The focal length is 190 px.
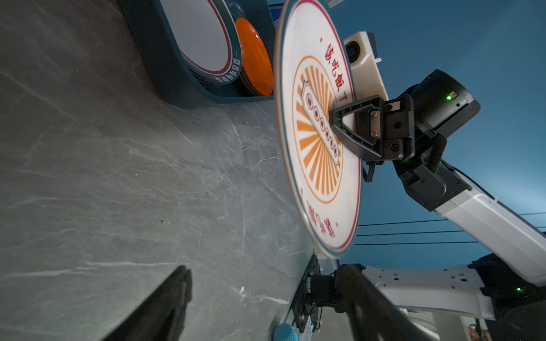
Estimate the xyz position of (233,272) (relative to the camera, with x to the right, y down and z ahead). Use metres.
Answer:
(-0.051, 0.152, 0.296)

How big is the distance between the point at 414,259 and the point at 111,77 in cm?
91.0

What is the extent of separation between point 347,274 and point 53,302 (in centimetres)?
20.6

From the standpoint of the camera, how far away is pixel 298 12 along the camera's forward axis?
0.406 feet

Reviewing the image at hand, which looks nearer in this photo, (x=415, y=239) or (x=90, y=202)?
(x=90, y=202)

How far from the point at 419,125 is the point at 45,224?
0.393 meters

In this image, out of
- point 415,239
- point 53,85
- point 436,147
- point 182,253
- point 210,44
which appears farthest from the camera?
point 415,239

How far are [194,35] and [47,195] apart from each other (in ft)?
0.821

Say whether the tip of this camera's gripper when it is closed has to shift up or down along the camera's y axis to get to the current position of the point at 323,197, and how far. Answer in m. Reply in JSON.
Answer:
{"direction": "up", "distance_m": 0.028}

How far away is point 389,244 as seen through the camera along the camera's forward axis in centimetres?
69.6

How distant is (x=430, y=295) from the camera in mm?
353

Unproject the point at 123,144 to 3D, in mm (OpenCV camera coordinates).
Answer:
(-149, -22, 200)

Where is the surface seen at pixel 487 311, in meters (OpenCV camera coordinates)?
(0.357, 0.217, 0.308)

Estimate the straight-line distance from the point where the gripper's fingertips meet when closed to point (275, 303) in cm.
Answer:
34.7

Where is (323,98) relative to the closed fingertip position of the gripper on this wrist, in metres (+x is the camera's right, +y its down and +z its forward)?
(0.051, -0.107, 0.075)

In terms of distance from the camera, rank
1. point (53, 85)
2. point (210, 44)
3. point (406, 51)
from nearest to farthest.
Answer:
point (53, 85)
point (210, 44)
point (406, 51)

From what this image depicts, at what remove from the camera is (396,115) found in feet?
0.689

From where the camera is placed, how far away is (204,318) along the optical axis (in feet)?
0.781

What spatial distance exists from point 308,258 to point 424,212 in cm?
42.7

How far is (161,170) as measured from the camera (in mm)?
230

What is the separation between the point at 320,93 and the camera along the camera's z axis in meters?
0.164

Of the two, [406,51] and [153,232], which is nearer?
[153,232]

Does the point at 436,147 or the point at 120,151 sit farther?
the point at 436,147

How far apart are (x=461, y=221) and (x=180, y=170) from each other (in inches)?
15.77

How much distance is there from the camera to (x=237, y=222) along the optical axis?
326 mm

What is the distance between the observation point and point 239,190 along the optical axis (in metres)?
0.345

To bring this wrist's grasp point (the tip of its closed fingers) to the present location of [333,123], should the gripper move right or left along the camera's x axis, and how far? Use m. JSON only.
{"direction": "right", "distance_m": 0.063}
